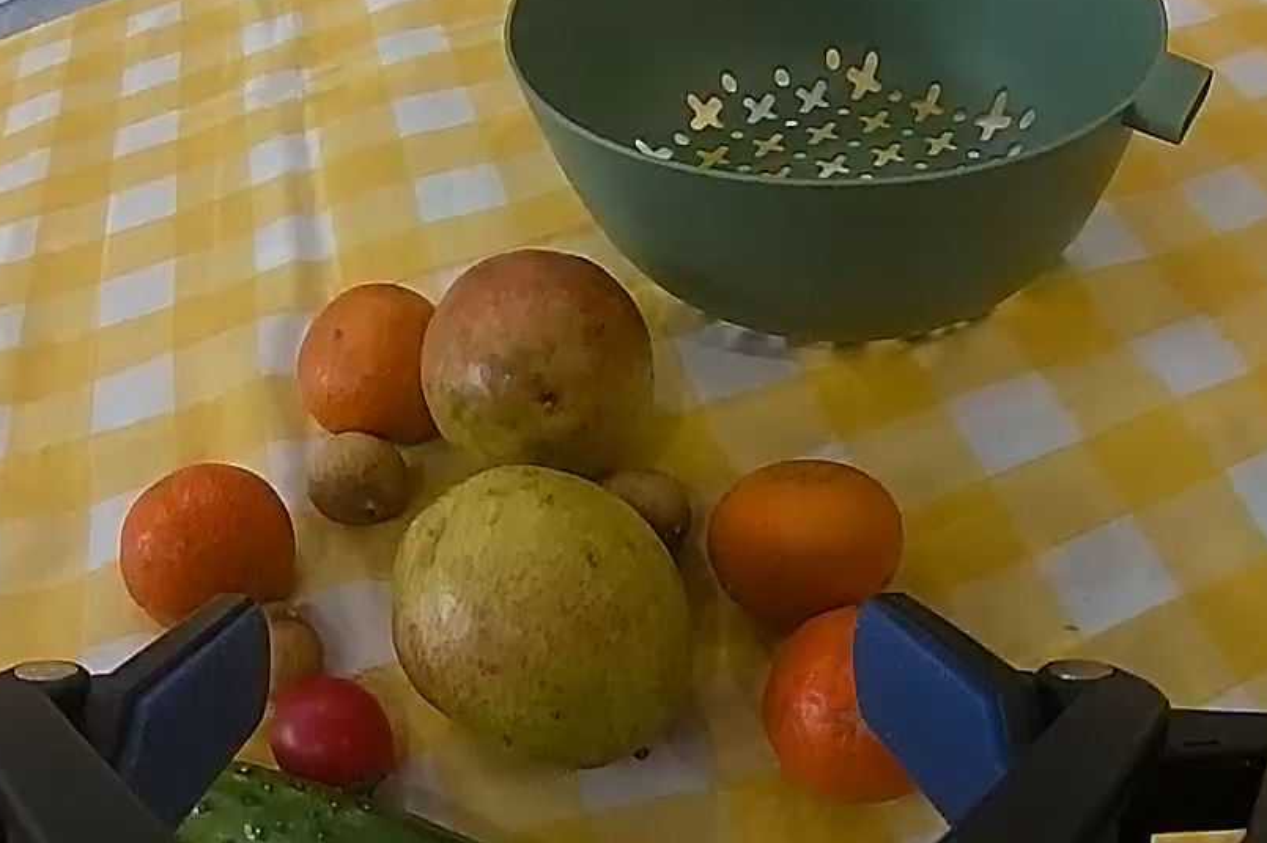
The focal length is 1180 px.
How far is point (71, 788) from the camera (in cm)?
7.7
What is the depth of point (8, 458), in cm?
35.8
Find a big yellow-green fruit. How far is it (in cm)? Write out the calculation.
Position in the image: (540, 601)
Opposite edges: (395, 564), (694, 664)
Span in the image = √((694 − 395)² + (664 − 564)²) = 315 px
Physical span ≈ 6.6 cm
Distance from the camera = focal length × physical span ÷ span in the image = 1180 × 6.6 ÷ 315 = 24.7 cm
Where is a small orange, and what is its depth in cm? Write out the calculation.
Position in the image: (803, 537)
Opposite edges: (713, 570), (895, 504)
Span in the image = √((895 − 713)² + (570 − 504)²) = 194 px
Physical span ≈ 4.5 cm
Distance from the camera = focal length × physical span ÷ span in the image = 1180 × 4.5 ÷ 194 = 27.4 cm
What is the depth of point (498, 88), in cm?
46.3
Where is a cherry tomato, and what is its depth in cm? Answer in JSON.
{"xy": [331, 728], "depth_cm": 25.3}
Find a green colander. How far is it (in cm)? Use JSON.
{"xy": [838, 96], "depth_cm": 42.3}
